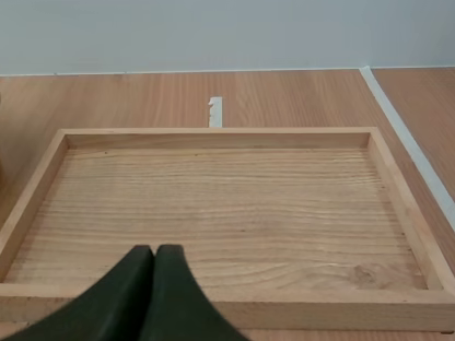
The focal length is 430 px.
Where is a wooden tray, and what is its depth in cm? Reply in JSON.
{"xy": [300, 225], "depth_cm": 27.6}
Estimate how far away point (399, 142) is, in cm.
35.6
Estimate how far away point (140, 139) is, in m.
0.344
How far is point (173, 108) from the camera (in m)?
0.417
